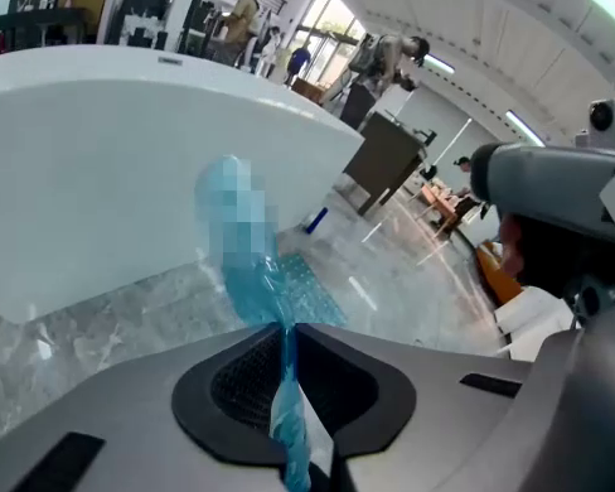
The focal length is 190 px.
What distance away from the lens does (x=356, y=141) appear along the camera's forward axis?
77.3 centimetres

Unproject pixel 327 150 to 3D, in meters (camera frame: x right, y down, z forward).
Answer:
(0.079, -0.355, 0.668)

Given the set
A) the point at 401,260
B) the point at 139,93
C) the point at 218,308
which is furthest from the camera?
the point at 401,260

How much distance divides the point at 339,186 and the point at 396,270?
98.8 centimetres

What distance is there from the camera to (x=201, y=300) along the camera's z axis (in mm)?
561

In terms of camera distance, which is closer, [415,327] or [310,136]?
[310,136]

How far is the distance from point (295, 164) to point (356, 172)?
110.4 centimetres

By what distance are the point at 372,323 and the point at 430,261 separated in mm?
1387

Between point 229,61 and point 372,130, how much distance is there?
1998 mm

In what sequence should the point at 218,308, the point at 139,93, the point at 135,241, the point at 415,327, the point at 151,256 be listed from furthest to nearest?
the point at 415,327 → the point at 218,308 → the point at 151,256 → the point at 135,241 → the point at 139,93

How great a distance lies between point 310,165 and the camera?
676 millimetres

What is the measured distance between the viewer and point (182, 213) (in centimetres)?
41.7

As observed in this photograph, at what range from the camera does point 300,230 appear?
1.085 m

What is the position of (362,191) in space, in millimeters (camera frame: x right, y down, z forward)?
(638, -622, 2124)

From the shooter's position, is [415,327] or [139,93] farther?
[415,327]

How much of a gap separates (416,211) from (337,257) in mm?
2667

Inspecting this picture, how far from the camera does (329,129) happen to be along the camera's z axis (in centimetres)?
57.4

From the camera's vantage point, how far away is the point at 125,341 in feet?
1.184

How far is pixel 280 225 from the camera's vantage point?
3.010ft

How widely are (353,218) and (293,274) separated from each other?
0.901 m

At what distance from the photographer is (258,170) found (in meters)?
0.505

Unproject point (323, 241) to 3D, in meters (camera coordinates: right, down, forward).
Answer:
(0.093, -0.025, 1.128)

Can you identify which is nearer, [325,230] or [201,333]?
[201,333]
